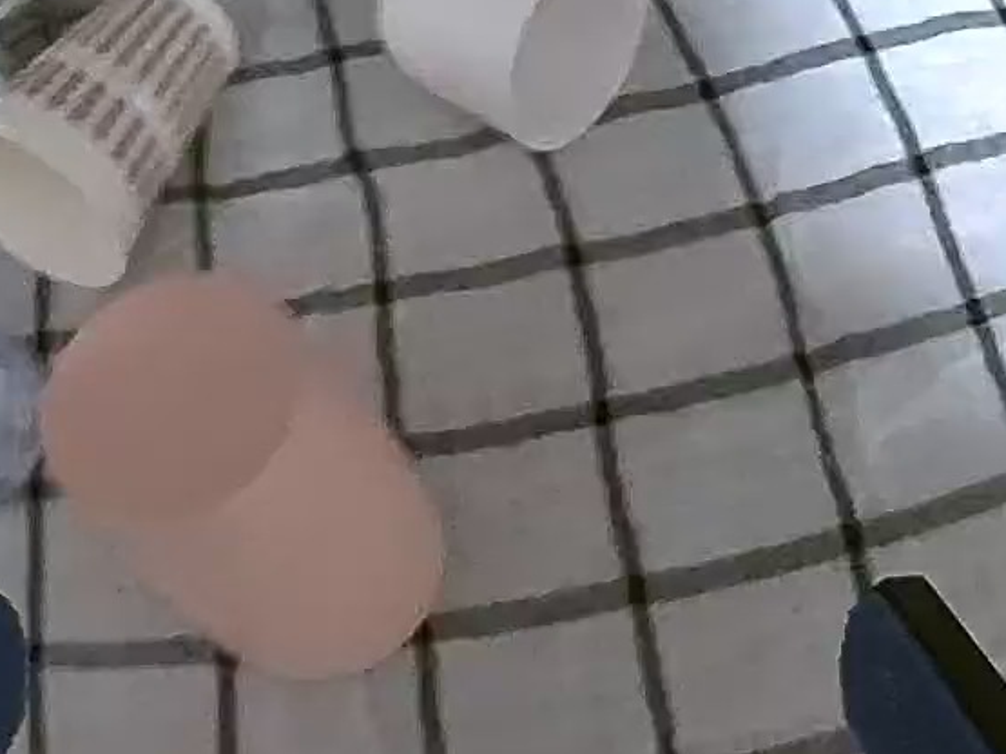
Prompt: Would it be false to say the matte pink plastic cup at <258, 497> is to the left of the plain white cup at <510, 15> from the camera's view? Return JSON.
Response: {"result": "no"}

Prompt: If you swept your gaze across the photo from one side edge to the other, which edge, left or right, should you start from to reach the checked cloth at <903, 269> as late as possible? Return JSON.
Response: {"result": "left"}

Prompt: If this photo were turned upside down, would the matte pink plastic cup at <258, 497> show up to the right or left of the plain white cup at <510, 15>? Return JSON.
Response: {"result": "right"}

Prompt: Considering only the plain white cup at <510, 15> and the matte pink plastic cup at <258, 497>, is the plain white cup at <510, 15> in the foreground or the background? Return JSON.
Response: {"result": "the background"}

